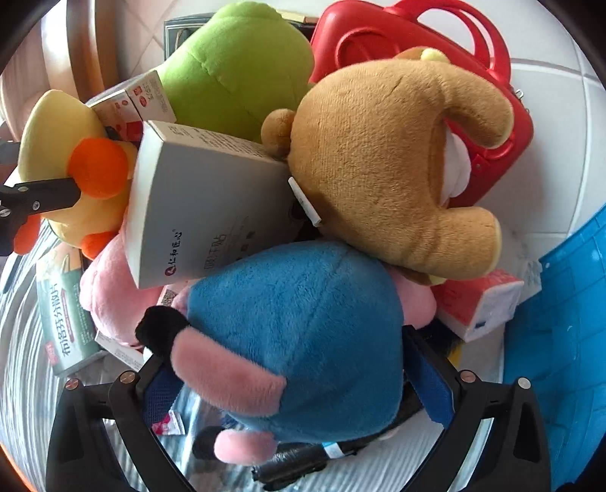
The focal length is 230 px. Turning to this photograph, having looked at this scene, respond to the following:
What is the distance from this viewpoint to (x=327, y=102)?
0.07m

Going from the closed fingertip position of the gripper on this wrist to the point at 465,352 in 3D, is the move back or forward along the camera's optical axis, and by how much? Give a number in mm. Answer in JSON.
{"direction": "forward", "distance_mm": 102}

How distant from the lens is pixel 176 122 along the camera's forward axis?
0.11 meters

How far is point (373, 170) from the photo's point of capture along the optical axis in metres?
0.07

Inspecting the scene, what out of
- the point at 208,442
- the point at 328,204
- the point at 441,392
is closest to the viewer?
the point at 441,392

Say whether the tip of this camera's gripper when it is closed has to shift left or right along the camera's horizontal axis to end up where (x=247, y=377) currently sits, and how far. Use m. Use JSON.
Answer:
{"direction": "left", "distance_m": 0.017}

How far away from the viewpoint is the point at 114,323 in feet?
0.39

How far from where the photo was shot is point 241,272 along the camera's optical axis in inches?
3.51

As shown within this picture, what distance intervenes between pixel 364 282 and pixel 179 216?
0.249ft

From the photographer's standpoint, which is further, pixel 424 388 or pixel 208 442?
pixel 208 442

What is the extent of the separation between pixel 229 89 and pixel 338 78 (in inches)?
2.78

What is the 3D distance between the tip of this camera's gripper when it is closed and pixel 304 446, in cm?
10.4

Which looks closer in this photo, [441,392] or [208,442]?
[441,392]

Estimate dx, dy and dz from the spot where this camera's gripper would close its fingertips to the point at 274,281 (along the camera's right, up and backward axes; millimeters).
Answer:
(-10, 28, 47)

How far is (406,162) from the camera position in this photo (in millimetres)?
68

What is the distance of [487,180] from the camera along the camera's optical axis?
0.21m

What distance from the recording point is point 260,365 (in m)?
0.07

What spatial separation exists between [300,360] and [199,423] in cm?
16.2

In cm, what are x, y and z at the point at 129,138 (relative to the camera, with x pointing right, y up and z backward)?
(-10.1, 7.2, -9.8)

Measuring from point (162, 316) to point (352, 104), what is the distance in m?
0.10

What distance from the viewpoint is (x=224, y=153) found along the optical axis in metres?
0.08

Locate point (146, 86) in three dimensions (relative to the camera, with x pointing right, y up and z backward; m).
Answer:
(-0.079, 0.089, -0.075)

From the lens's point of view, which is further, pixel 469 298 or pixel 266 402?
pixel 469 298

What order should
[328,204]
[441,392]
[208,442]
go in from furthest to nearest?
[208,442] > [328,204] > [441,392]

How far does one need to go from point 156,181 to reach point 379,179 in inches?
3.05

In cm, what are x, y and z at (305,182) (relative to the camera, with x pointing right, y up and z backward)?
(0.3, 3.2, -9.4)

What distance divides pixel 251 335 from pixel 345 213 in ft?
0.19
